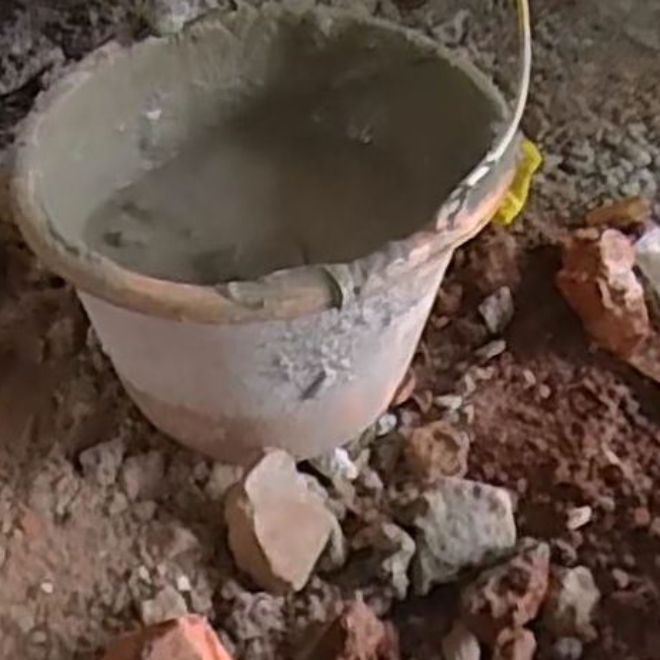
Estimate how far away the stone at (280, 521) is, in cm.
58.5
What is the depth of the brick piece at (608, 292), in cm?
73.3
